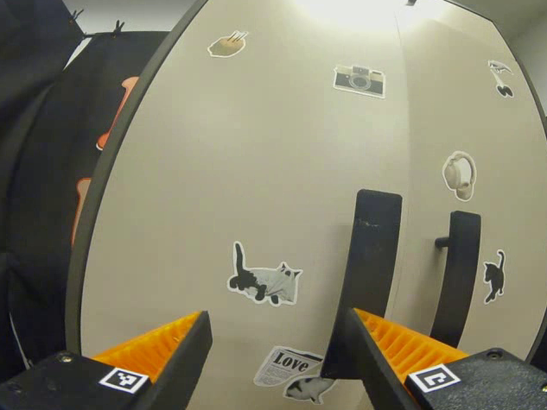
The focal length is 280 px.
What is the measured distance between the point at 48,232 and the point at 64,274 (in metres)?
0.147

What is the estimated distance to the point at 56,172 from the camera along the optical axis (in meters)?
0.636

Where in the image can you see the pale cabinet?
[283,160]

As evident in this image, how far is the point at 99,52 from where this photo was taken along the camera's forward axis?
72.2 cm

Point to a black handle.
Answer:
[371, 263]

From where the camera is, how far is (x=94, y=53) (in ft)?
2.345

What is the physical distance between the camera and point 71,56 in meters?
0.673

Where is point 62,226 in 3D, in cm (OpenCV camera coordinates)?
(-61.3, 8.8, 63.4)

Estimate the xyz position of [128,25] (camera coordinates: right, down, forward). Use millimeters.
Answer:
(-637, -850, 820)

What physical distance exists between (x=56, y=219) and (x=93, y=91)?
1.590ft

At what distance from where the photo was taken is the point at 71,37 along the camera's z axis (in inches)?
24.98

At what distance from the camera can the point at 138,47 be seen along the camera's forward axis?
2.513 feet

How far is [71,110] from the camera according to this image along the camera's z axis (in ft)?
2.187

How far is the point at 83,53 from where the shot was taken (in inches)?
27.47
